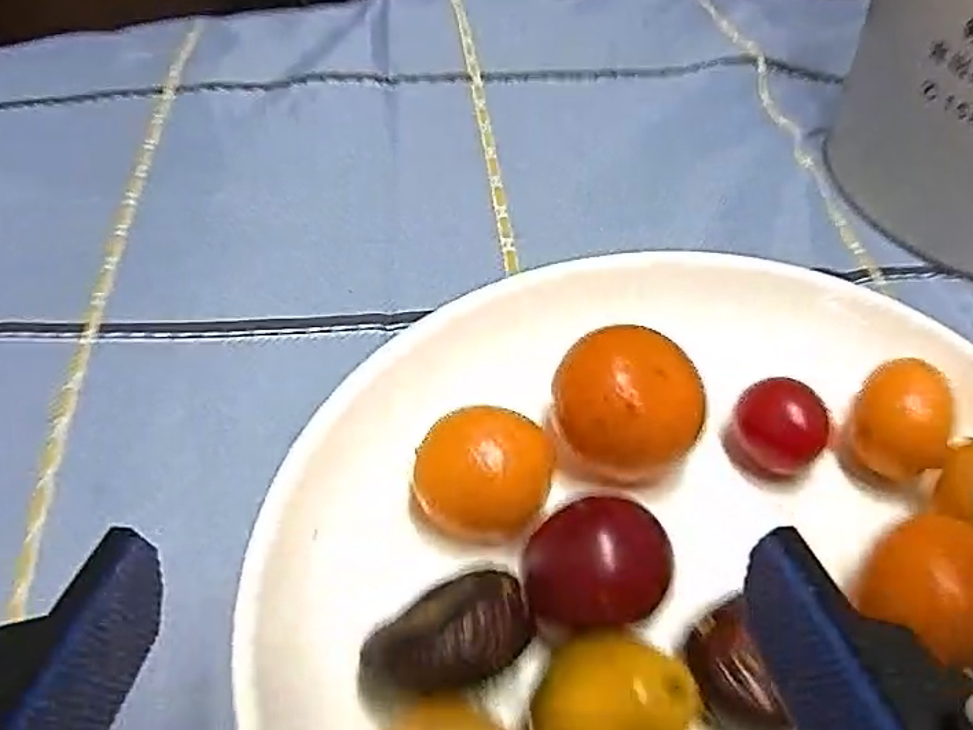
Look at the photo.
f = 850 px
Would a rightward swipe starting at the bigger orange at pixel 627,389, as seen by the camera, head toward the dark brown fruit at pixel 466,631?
No.
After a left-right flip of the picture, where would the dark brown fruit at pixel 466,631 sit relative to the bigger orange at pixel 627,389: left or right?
Right.
